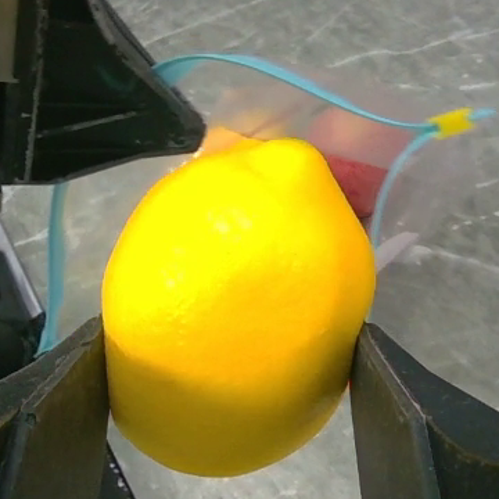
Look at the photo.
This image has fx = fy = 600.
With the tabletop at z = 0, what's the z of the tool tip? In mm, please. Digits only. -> 270
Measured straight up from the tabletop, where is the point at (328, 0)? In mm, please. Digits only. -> 0
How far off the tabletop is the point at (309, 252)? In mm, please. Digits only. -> 295
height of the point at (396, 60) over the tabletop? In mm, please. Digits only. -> 0
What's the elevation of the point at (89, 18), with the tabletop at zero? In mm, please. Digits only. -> 281
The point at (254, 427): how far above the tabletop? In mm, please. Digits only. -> 284
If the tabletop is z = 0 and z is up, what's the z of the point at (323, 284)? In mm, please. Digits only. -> 291
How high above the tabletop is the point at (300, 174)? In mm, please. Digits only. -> 294
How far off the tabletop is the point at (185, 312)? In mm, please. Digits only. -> 303
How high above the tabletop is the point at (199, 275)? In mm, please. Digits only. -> 304
